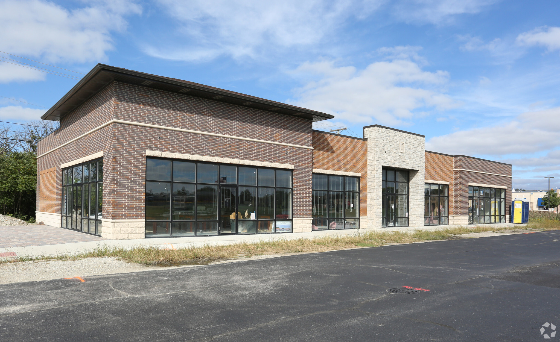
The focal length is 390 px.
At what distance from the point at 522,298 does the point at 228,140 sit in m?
14.2

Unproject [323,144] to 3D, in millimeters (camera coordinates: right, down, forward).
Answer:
(2658, -1645, 23922)

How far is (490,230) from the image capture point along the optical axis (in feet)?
95.0

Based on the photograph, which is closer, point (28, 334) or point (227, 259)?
point (28, 334)

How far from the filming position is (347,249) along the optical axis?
15.8 m

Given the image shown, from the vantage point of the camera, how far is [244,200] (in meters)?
19.8

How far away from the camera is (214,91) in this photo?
58.6 feet

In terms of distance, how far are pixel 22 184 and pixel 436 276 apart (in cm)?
3039

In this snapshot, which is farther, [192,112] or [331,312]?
[192,112]

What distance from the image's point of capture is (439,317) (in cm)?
630

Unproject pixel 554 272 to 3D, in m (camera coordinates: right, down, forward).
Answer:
(7.77, 2.87, 10.99)

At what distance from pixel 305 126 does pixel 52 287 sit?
53.9 ft

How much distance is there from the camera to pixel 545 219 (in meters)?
42.0

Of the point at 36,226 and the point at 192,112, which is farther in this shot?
the point at 36,226

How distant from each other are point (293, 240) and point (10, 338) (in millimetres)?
13023

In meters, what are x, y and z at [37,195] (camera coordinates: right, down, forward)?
(-17.66, 1.80, 28.23)

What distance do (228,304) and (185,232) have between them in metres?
11.3

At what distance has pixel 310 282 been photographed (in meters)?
9.02

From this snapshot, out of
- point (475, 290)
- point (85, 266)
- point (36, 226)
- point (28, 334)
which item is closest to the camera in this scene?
point (28, 334)

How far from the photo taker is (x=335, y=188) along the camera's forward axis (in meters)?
24.7

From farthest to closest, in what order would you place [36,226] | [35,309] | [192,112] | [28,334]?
1. [36,226]
2. [192,112]
3. [35,309]
4. [28,334]

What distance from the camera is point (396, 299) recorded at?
24.6ft

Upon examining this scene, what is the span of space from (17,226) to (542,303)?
87.1 ft
